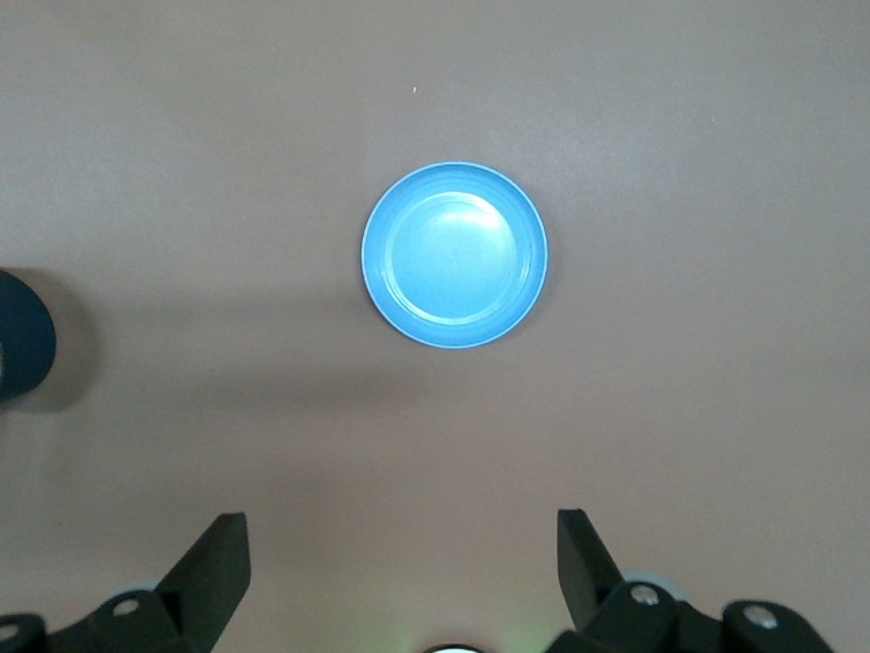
**Question:** Current distance from fingertips to the plate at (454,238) in millimetres?
**Answer:** 438 millimeters

